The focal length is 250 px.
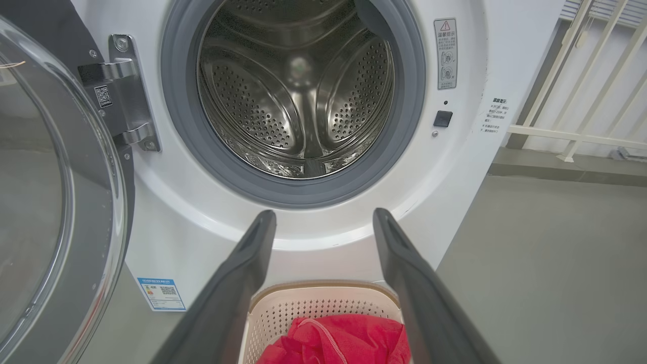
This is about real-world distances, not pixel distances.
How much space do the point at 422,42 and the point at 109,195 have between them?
0.382m

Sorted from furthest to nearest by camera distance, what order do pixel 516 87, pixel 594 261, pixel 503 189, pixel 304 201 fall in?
pixel 503 189 > pixel 594 261 > pixel 304 201 > pixel 516 87

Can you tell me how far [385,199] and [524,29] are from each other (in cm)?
28.2

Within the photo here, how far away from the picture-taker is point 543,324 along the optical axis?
2.112 ft

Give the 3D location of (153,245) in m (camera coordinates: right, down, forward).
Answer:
(-0.307, 0.095, 0.425)

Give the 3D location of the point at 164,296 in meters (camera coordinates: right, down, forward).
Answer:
(-0.339, 0.219, 0.500)

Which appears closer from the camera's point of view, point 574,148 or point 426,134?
point 426,134

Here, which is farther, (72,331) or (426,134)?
(426,134)

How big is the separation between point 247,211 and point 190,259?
15.1 cm

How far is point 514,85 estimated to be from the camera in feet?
0.989

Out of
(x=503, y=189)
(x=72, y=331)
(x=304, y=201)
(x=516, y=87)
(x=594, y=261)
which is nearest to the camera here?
(x=72, y=331)

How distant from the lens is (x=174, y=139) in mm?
345

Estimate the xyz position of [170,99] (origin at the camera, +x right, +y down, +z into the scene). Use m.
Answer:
(-0.204, -0.124, 0.315)

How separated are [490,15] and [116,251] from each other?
46.0 cm

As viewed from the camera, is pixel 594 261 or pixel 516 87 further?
pixel 594 261

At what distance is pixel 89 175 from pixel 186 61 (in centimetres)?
18.2

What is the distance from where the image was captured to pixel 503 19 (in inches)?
10.33

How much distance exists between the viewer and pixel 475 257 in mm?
833

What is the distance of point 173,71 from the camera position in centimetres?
30.0

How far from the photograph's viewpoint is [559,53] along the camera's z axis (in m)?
1.150

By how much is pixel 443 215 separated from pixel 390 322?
0.235 meters

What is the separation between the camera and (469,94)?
0.328 metres

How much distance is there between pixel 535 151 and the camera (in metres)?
1.387
